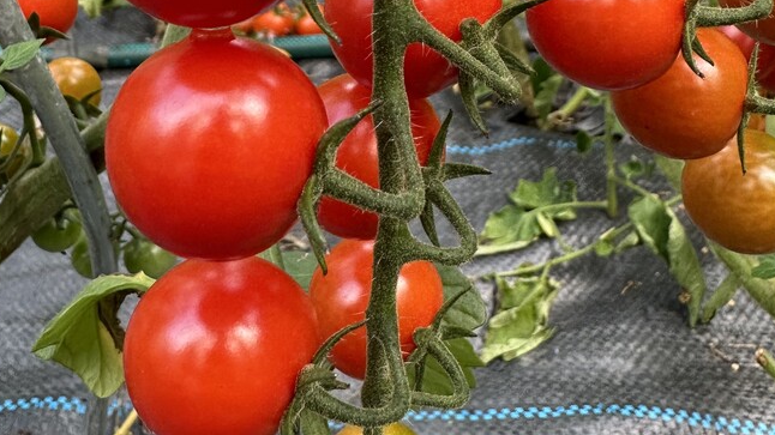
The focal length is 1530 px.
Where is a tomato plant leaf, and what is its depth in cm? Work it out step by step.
Position in the image: (91, 333)
Edges: (76, 373), (114, 277)
Apparent size = √((114 − 76)² + (373 − 277)²) = 103 px
Real size ≈ 1.9 cm
Depth = focal length × real size / apparent size = 1530 × 1.9 / 103 = 28.2 cm
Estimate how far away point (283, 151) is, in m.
0.205
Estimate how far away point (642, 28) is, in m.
0.225
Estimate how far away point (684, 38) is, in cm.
22.4
